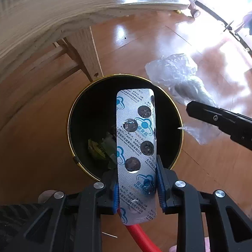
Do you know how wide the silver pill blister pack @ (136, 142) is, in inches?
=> About 1.2 inches.
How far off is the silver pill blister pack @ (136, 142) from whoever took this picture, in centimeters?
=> About 10.3 centimeters.
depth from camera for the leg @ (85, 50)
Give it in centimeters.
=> About 21.6 centimeters.
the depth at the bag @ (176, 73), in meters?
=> About 0.161 meters.
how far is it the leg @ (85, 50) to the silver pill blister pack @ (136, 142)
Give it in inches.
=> About 8.8 inches.
